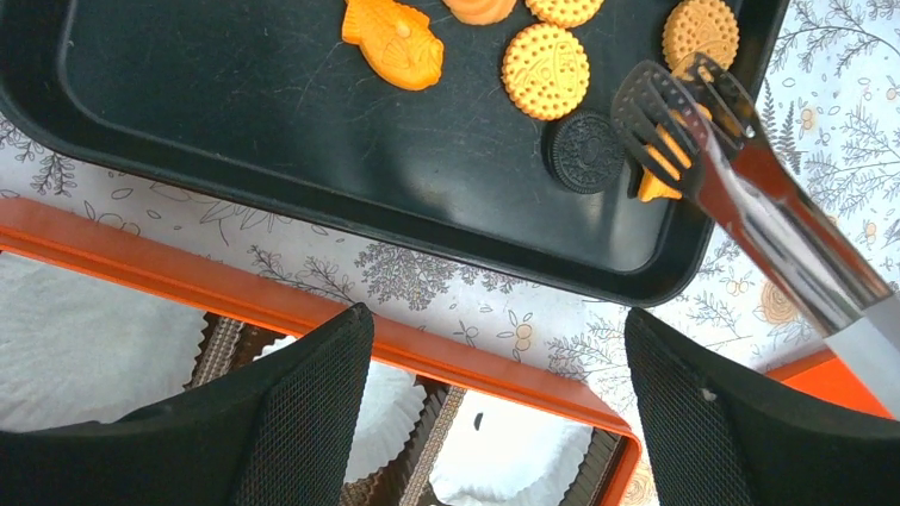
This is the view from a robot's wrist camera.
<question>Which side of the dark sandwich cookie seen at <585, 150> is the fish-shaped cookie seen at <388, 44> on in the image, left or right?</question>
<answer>left</answer>
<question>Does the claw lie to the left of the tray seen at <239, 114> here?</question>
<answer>nope</answer>
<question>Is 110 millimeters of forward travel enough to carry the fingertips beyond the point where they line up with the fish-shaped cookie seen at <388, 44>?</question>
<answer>nope</answer>
